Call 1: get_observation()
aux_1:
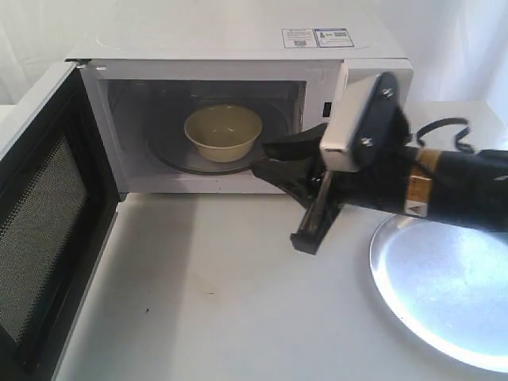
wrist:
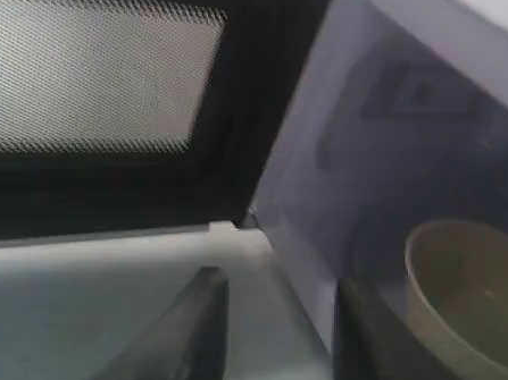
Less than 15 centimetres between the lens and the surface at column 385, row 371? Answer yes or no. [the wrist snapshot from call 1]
yes
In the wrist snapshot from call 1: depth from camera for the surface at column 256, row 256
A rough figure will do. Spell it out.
forty-six centimetres
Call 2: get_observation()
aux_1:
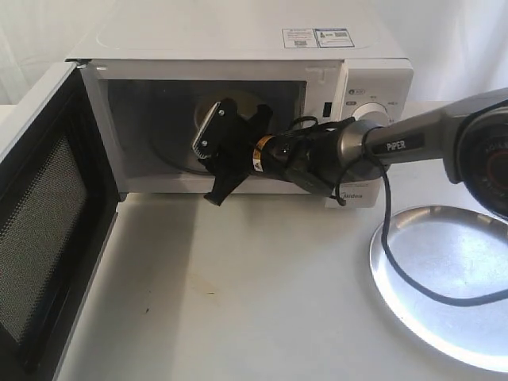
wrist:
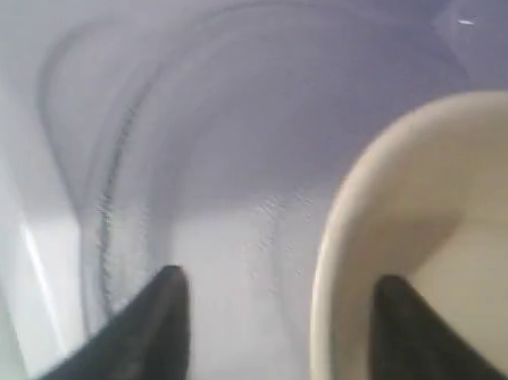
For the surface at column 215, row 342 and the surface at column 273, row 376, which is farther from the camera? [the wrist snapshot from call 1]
the surface at column 273, row 376
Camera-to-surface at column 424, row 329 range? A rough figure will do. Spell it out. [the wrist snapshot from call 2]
nine centimetres
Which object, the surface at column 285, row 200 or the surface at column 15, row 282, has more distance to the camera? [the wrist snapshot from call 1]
the surface at column 285, row 200
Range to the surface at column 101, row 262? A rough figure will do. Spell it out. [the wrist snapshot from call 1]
forty-one centimetres
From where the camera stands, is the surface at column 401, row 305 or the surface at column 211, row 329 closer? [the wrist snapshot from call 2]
the surface at column 401, row 305
